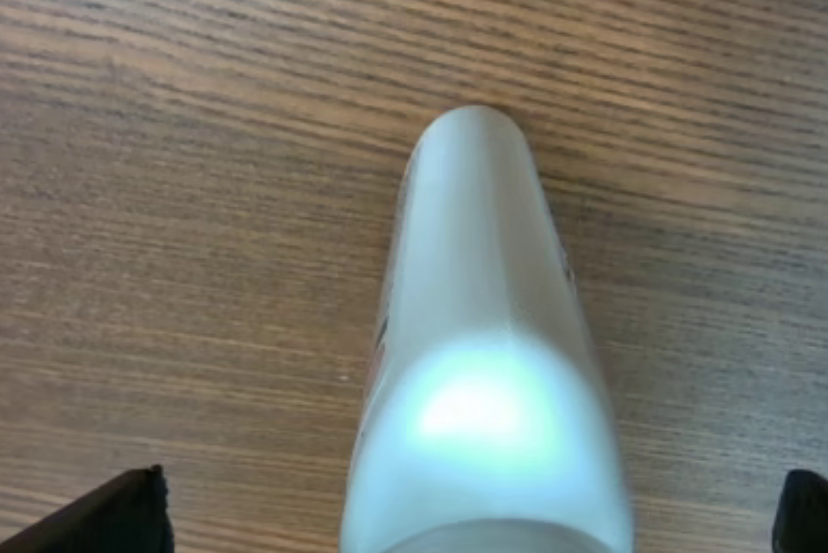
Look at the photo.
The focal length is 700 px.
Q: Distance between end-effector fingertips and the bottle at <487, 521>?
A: 3 cm
